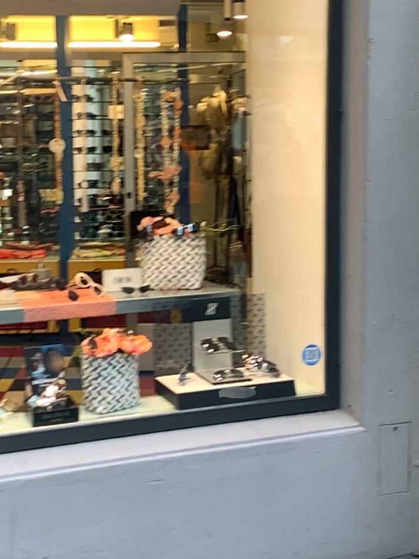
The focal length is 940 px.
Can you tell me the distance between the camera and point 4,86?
151 inches

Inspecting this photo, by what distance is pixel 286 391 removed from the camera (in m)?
4.01

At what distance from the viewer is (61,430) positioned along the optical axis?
11.7 ft

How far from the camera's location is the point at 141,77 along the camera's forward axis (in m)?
4.04

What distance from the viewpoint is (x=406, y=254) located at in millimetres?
3828

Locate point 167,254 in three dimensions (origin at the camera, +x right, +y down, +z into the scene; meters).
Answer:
(-0.19, -0.11, 4.21)

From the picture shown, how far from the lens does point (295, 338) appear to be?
4.22 meters

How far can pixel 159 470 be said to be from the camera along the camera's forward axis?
3555 mm

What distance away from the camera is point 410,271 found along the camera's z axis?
3.85m

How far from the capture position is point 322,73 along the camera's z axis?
378 cm

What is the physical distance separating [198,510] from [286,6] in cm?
213

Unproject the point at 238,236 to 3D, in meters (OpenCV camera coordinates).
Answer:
(0.14, -0.20, 4.48)

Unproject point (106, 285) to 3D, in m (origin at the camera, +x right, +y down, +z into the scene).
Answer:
(-0.45, 0.02, 4.12)
